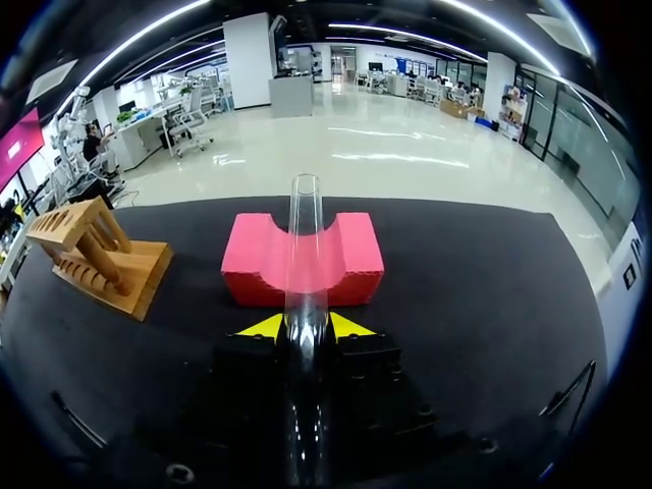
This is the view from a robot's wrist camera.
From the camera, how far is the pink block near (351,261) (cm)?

10.1cm

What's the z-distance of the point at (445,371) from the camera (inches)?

3.4in

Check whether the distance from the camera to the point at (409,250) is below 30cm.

yes

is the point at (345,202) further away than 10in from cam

no

